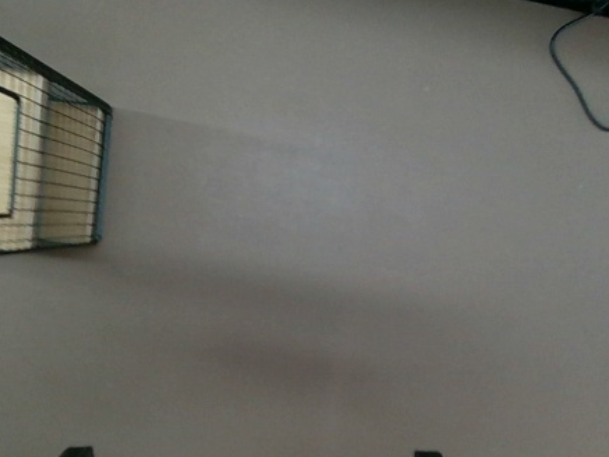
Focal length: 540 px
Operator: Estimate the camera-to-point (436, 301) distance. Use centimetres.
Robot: Looking through the camera, point (436, 301) is about 63 cm away.
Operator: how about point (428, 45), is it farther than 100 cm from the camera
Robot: No
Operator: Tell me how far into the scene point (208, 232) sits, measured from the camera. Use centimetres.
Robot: The distance between the lens and point (208, 232) is 62 cm.
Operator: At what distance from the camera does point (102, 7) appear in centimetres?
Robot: Relative to the camera, point (102, 7) sits at a depth of 62 cm.
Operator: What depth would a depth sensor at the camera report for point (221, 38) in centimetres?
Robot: Measured from the camera, point (221, 38) is 62 cm away.
